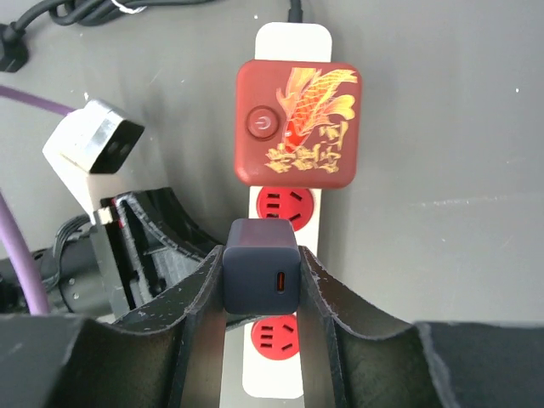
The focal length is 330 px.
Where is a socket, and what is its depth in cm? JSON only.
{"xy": [291, 38], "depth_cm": 19.8}
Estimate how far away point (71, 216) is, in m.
0.321
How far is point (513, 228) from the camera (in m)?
0.207
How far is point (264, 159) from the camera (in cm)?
15.5
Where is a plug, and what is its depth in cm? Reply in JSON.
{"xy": [261, 272], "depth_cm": 10.9}
